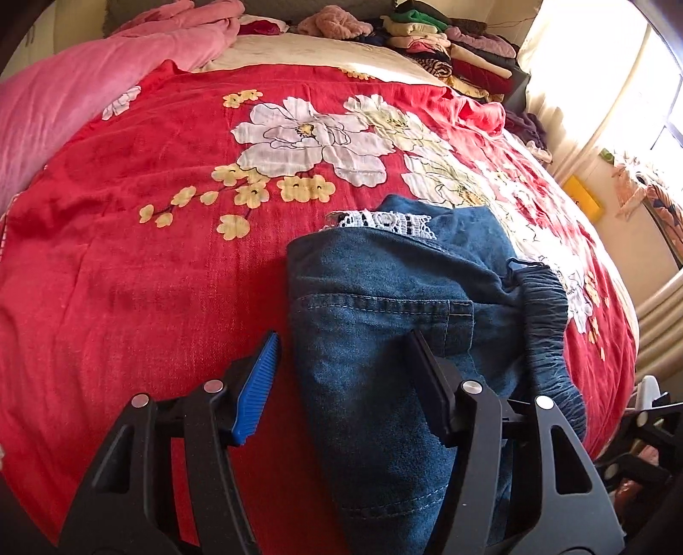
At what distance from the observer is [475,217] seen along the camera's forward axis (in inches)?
7.51

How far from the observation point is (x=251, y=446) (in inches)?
3.84

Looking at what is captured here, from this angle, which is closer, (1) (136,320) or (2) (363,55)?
(1) (136,320)

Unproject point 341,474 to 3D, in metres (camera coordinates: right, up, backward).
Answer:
(0.000, -0.075, -0.078)

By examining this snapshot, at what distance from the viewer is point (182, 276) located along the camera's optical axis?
0.137 meters

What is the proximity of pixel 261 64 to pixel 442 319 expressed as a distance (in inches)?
19.07

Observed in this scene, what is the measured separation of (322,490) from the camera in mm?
92

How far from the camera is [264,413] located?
109 mm

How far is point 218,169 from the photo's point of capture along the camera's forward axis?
0.189m

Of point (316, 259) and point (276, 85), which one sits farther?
point (276, 85)

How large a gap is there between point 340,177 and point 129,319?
7.34 inches

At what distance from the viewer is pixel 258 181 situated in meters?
0.189

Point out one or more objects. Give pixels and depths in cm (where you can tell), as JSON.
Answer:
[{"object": "pink quilt", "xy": [64, 98]}, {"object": "red floral blanket", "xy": [128, 299], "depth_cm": 12.0}, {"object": "white lace hem", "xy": [384, 222]}, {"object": "gathered waistband", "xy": [551, 342], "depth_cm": 10.3}]

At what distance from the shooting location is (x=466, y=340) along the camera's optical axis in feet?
0.362

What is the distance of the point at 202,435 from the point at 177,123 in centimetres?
27.3

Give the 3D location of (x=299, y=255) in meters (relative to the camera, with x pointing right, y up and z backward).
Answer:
(-0.022, 0.009, -0.134)

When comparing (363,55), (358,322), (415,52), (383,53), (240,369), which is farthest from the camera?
(415,52)

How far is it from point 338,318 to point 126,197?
0.657 feet
